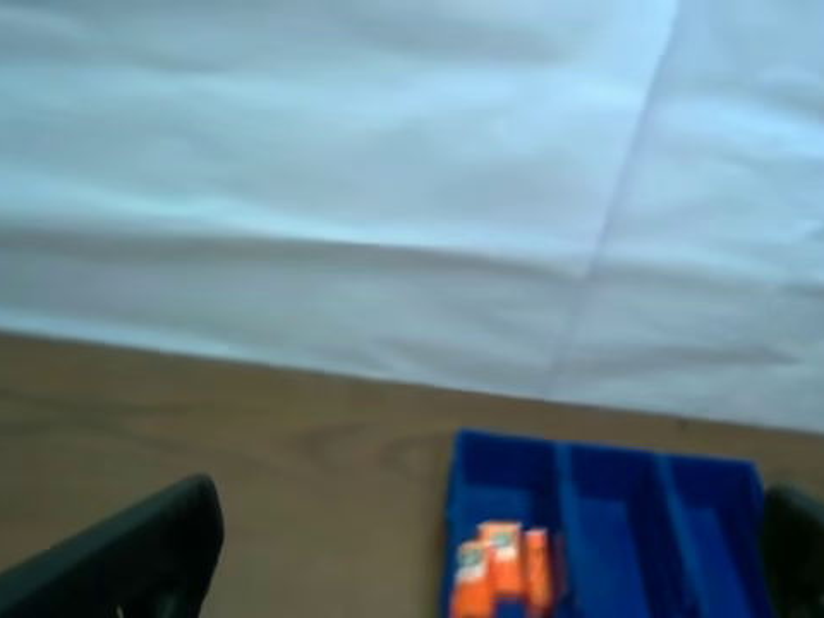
Estimate depth: the orange pack near (x=498, y=533).
49.8 cm

Going by the picture from the wrist, should the gripper shift up or shift down to point at the orange pack near (x=498, y=533)?
down

